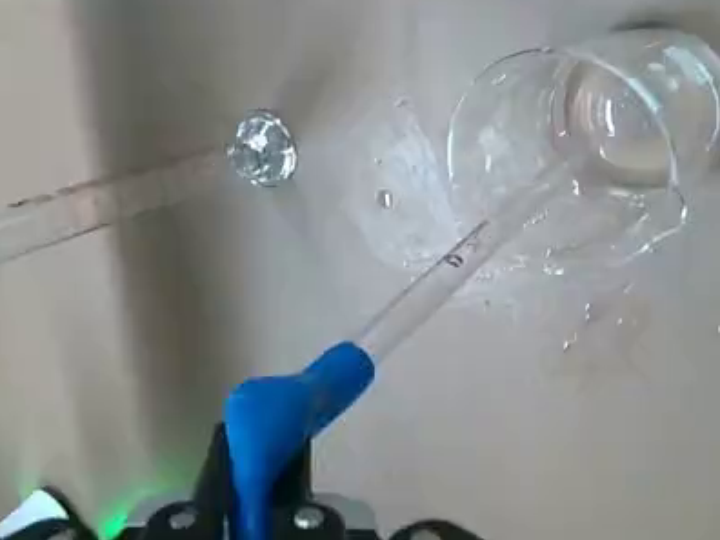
1. Report the depth value at point <706, 390>.
Roughly 15.8 in from the viewpoint.
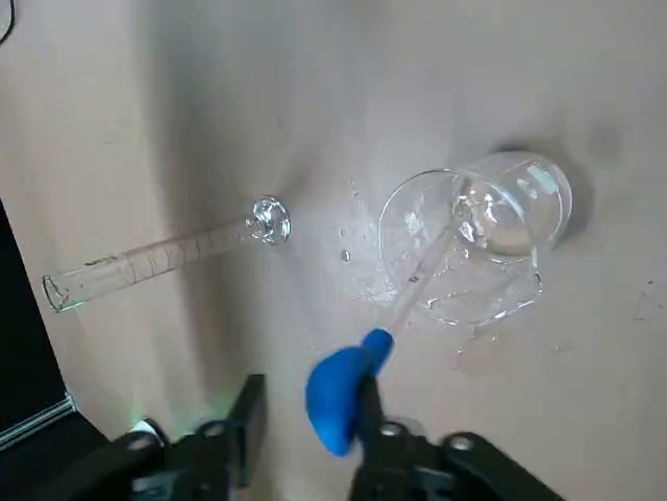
2. Report the depth value at point <435, 247>.
Roughly 14.2 in from the viewpoint.
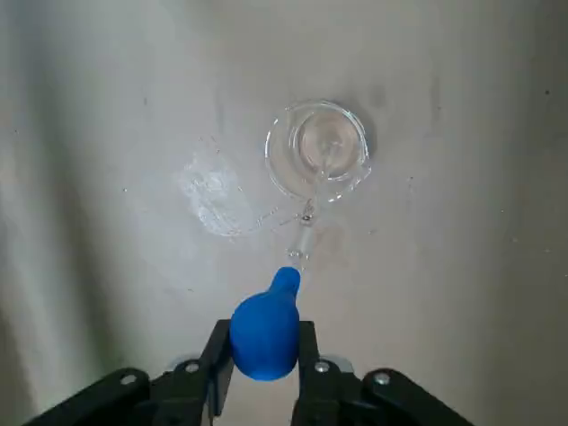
3. Report the depth value at point <495, 252>.
Roughly 16.0 in from the viewpoint.
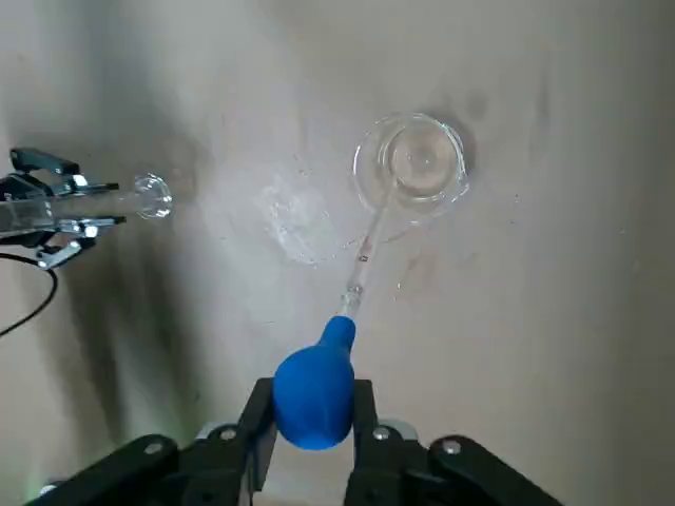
4. Report the depth value at point <176, 394>.
Roughly 26.1 in from the viewpoint.
